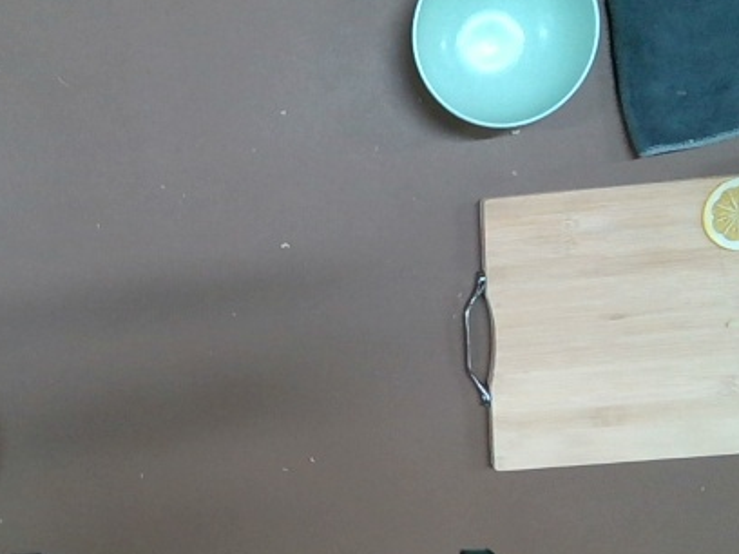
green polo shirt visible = no
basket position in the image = no basket in this image
